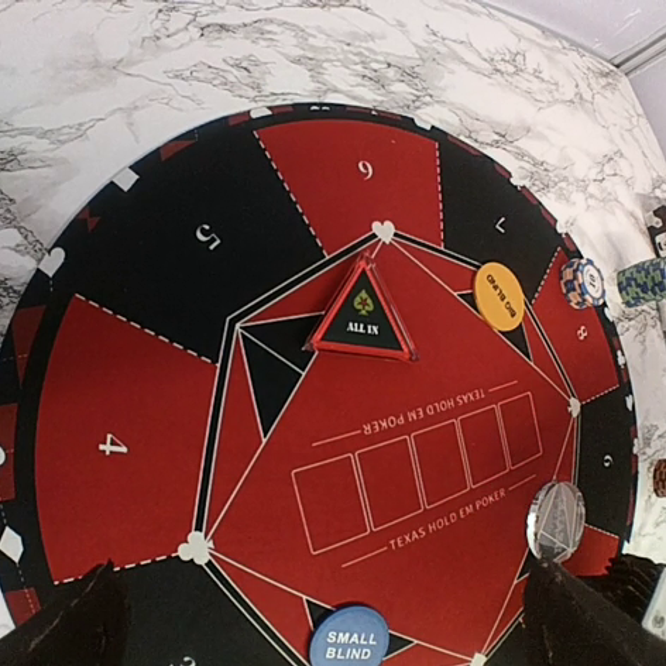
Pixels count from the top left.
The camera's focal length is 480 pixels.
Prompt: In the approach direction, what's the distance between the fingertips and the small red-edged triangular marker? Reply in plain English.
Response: Approx. 7.1 inches.

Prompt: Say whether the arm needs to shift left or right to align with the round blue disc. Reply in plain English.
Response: My answer: right.

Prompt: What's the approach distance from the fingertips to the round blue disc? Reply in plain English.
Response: It's 3.0 inches.

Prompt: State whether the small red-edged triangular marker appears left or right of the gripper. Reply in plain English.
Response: That's right.

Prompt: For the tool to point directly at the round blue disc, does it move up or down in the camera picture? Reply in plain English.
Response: That's a move down.

